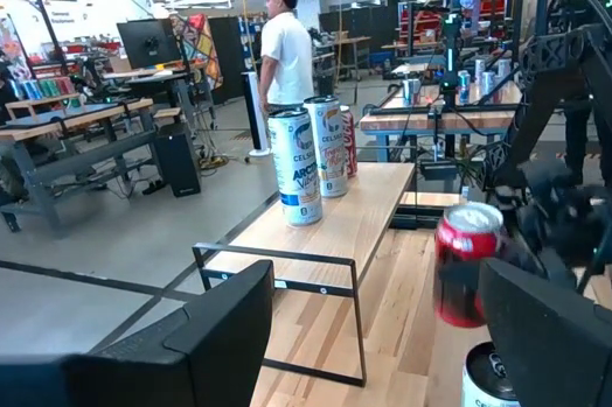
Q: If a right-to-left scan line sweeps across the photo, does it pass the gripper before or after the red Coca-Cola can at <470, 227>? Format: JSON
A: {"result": "after"}
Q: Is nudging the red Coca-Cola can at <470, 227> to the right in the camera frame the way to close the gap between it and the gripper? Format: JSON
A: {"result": "no"}
